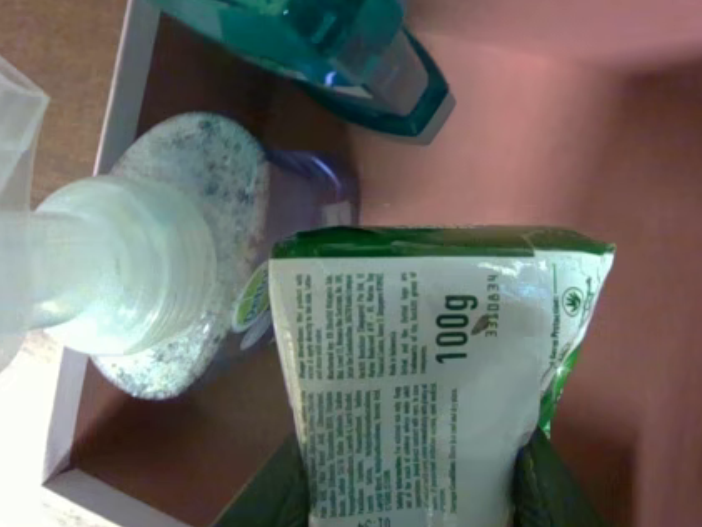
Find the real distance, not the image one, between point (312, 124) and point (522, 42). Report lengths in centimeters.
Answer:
around 9.4 centimeters
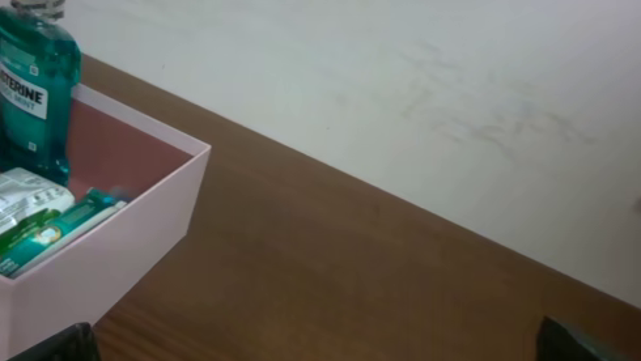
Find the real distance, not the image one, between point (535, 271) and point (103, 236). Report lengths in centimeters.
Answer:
around 57.0 centimeters
